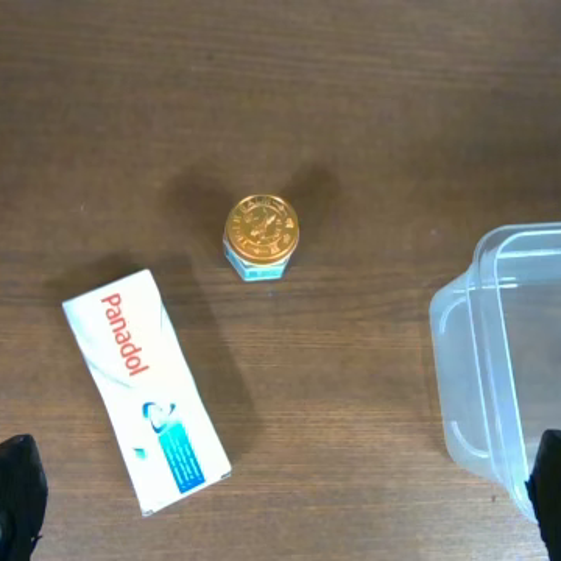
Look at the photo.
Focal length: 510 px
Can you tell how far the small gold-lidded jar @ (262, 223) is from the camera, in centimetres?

27.4 centimetres.

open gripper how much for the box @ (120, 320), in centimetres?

4.6 centimetres.

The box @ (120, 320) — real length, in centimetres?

11.9 centimetres.

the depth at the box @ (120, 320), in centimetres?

27.5 centimetres.

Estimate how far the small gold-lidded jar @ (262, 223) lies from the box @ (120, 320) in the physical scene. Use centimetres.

9.3 centimetres.

